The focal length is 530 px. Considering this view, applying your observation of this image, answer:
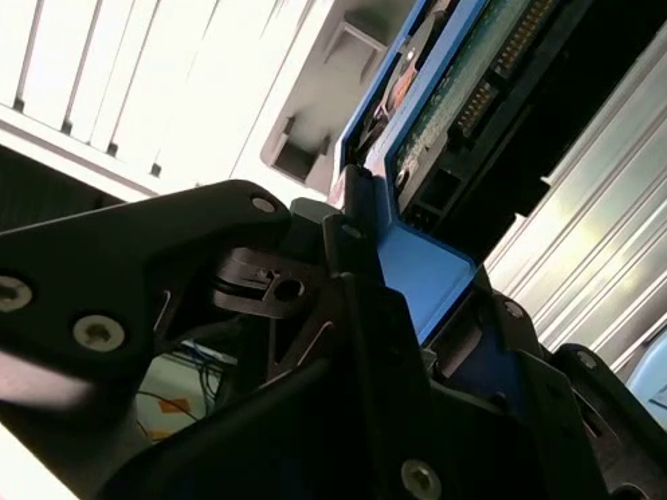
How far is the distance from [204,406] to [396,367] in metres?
1.582

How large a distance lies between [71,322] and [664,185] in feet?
1.705

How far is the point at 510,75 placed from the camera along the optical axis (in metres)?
0.115

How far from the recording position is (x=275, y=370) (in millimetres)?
107

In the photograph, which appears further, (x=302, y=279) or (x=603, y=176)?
(x=603, y=176)

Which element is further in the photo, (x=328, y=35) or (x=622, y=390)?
(x=328, y=35)

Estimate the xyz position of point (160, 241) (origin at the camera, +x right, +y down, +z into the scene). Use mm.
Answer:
(-29, -1, 90)

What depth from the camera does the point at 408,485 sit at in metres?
0.065

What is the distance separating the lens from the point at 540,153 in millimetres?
119

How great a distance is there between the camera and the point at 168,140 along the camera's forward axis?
0.470 meters

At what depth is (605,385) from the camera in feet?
0.365

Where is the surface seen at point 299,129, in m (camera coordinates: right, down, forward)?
(-0.027, -0.101, 0.449)

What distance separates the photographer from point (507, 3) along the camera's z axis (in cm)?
12.3

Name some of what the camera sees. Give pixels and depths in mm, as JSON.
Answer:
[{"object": "disk", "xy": [474, 65], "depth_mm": 127}]

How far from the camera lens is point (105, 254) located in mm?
83

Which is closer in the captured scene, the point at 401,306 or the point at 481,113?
the point at 401,306

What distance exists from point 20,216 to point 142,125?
120.0cm

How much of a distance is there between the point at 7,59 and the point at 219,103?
0.171 metres
